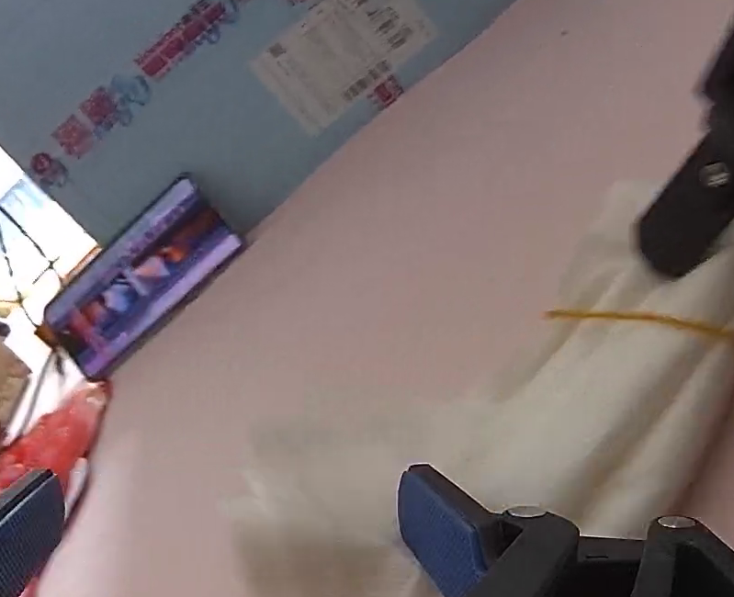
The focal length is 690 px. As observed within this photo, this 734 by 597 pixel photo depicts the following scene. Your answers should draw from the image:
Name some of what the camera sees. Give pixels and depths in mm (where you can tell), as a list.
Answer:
- thin yellow band (654, 318)
- white shopping bag (671, 377): 152 mm
- pink table (415, 250): 322 mm

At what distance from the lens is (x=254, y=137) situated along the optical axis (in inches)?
19.73

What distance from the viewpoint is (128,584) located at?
0.861ft

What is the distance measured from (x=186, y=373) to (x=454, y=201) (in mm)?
187

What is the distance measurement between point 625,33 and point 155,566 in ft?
1.150

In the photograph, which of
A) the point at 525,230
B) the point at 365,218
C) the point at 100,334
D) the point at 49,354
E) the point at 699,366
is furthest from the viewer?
the point at 49,354

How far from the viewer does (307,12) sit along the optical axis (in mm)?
476

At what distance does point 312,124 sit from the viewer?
508mm

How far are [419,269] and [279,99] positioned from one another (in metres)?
0.248

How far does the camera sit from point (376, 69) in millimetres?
501

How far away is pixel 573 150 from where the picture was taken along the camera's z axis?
0.948 feet

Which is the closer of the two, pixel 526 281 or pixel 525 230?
pixel 526 281

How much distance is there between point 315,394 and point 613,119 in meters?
0.178

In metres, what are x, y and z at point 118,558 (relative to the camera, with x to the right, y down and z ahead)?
(-0.110, 0.120, 0.283)

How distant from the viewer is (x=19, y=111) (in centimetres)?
45.1

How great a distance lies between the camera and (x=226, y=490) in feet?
0.896

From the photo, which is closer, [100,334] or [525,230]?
[525,230]

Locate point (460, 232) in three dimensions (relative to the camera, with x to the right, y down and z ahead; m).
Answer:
(0.043, -0.029, 0.307)
